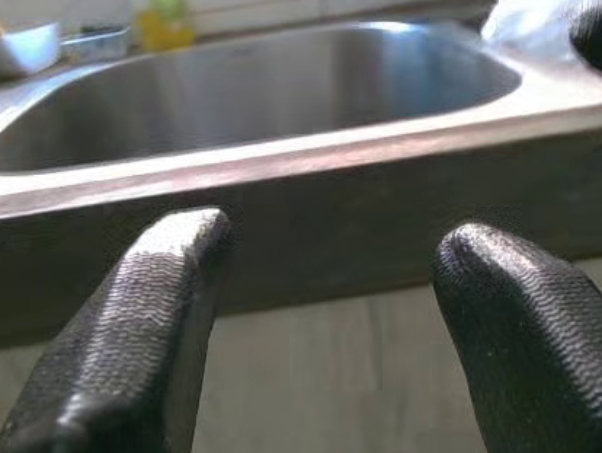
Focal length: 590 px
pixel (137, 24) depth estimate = 0.759 m
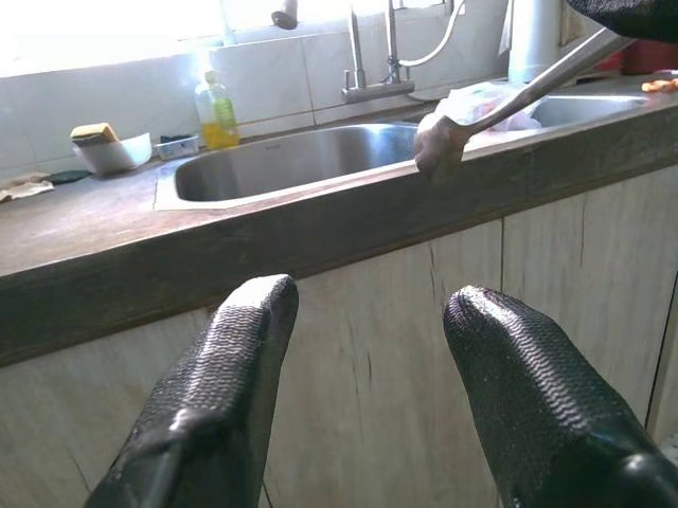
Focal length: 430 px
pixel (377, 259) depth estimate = 0.515 m
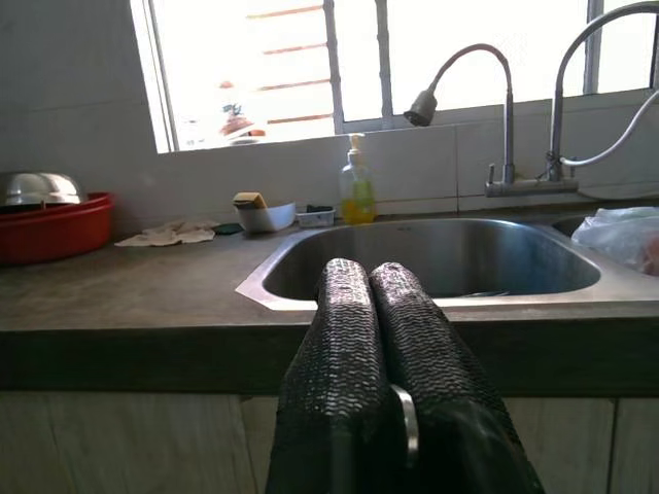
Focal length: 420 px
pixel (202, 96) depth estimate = 1.069 m
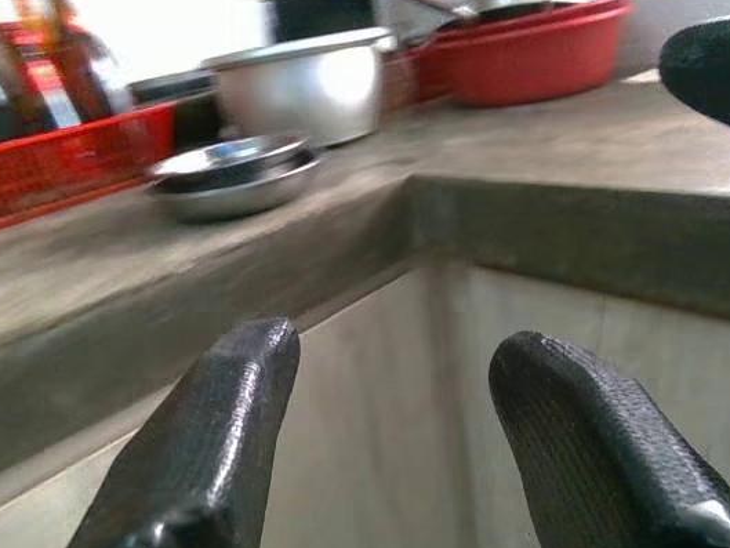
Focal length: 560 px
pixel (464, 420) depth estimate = 0.625 m
